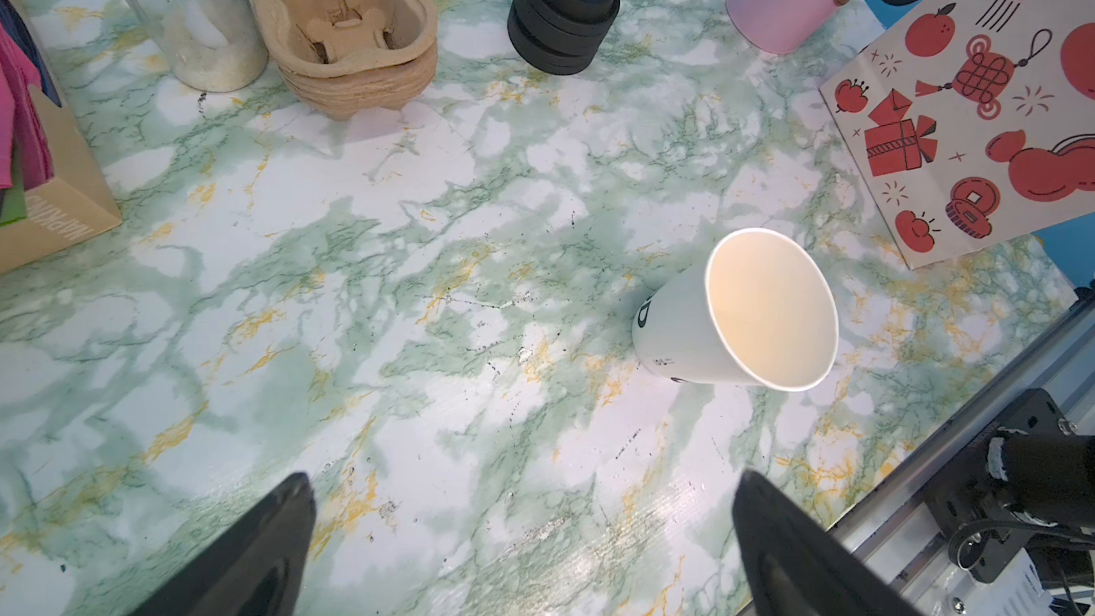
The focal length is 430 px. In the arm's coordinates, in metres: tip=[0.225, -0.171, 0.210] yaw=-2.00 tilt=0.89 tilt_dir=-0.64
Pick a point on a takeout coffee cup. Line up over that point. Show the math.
Takeout coffee cup: at (745, 317)
Where the gripper would land: (435, 458)
Gap right in the picture ≈ 0.208 m
Gap up in the picture ≈ 0.085 m
Picture right, in the arm's axes = (cos(yaw), sin(yaw)) = (cos(-2.00), sin(-2.00)) = (-0.416, -0.909)
Picture up, in the arm's axes = (-sin(yaw), cos(yaw)) = (0.909, -0.416)
Move = gap right × picture right + gap up × picture up = 0.208 × (-0.416, -0.909) + 0.085 × (0.909, -0.416) = (-0.009, -0.224) m
New position = tip + move = (0.225, -0.171) + (-0.009, -0.224) = (0.216, -0.395) m
Length of the move = √((-0.009)² + (-0.224)²) = 0.224 m
Lined up already (within 0.02 m)? 0.224 ≥ 0.02, so no
